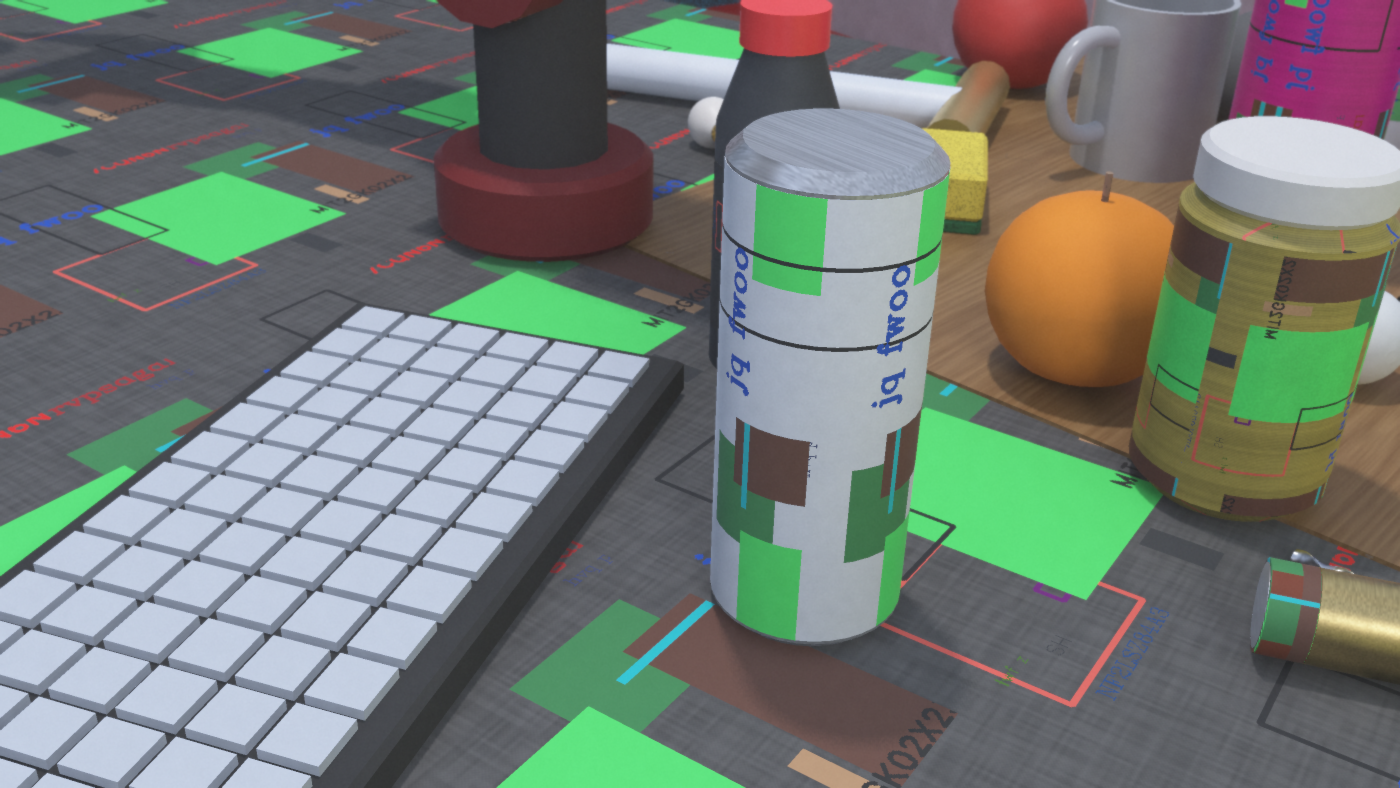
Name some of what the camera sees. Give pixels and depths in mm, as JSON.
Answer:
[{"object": "jar", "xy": [1266, 315], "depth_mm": 386}, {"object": "keyboard", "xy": [315, 559], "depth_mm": 371}]

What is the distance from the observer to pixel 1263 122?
408mm

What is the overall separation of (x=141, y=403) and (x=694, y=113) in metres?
0.329

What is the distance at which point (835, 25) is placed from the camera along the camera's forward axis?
442.5 centimetres

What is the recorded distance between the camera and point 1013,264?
1.554 ft

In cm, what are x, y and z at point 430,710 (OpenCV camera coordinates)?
(-6.5, 7.6, 33.3)

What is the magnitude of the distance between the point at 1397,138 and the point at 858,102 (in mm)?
286

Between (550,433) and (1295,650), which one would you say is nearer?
(1295,650)

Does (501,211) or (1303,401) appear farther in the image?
(501,211)

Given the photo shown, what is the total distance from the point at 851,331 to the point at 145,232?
0.399m

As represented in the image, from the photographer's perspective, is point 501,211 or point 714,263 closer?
point 714,263

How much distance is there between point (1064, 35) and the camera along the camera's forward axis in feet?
2.536

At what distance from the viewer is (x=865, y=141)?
0.323 meters

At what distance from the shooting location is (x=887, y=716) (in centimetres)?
34.8

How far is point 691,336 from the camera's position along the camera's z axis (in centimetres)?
52.8

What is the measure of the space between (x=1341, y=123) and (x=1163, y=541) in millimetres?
229

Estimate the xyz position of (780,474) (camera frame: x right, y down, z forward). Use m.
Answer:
(0.020, 0.020, 0.342)

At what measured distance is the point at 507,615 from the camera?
0.369 m
